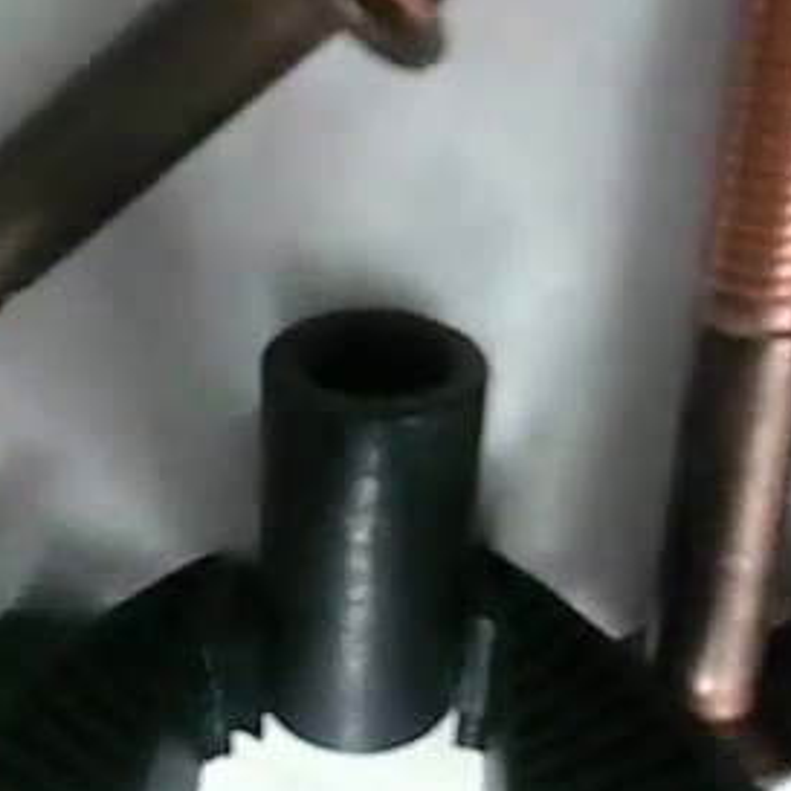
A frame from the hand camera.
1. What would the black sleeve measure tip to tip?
Probably 41 mm.
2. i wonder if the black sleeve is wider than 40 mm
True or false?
false
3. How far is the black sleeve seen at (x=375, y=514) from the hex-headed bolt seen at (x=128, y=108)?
About 37 mm.
